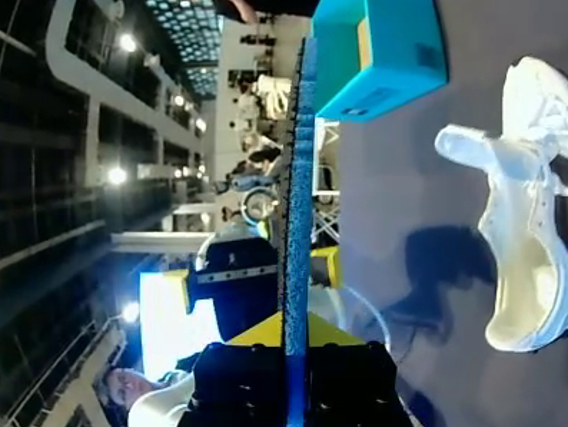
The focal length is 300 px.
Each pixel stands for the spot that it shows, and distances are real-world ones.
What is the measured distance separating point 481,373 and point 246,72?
22.812 ft

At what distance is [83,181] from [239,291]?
6.113 meters

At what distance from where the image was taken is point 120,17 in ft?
16.641

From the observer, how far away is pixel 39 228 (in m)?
3.796

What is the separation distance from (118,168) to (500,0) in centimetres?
701.9

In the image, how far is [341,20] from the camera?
0.683 metres

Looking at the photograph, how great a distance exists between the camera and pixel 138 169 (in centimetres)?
660.8

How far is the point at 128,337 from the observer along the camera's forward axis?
5.901 meters

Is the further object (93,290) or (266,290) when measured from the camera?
(93,290)

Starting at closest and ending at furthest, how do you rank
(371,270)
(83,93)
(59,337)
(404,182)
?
(404,182)
(371,270)
(59,337)
(83,93)

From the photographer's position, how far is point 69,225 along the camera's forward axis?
15.025 feet

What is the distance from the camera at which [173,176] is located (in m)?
6.919

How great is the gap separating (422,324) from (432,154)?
1.033 ft

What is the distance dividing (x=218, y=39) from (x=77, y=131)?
3.867 meters

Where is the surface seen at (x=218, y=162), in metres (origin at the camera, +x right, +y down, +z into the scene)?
(-1.479, -1.130, 6.581)

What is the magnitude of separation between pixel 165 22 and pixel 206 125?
9.554 feet

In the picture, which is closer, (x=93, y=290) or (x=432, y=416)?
(x=432, y=416)

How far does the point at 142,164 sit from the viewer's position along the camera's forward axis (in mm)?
6693

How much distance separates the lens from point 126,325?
5.979 metres

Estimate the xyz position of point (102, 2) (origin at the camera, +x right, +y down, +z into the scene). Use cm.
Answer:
(-393.0, -439.2, 432.9)

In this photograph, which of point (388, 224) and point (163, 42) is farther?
point (163, 42)

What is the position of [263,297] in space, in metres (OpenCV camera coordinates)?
(-0.019, 0.076, 0.267)

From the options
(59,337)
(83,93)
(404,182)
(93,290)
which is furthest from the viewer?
(93,290)
